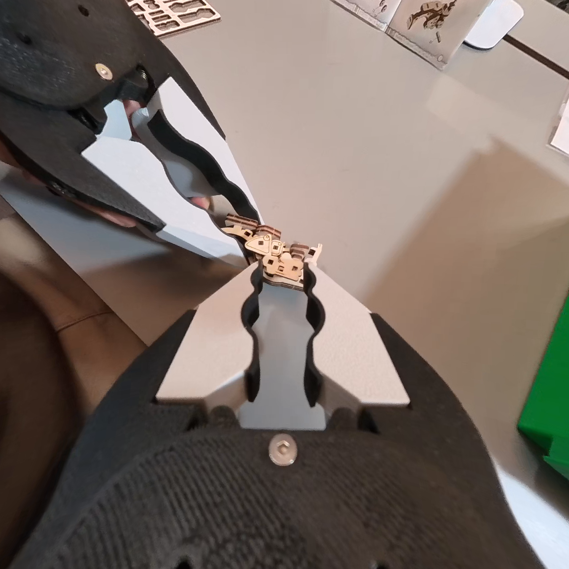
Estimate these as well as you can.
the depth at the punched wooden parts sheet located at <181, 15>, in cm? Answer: 26.4 centimeters
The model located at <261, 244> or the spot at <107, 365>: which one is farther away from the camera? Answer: the spot at <107, 365>
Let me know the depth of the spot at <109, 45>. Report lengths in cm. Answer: 10.4 centimeters
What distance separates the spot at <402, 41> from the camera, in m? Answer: 0.299 meters
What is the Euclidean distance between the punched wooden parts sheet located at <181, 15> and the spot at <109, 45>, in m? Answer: 0.255 meters
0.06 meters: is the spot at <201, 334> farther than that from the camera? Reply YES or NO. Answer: YES
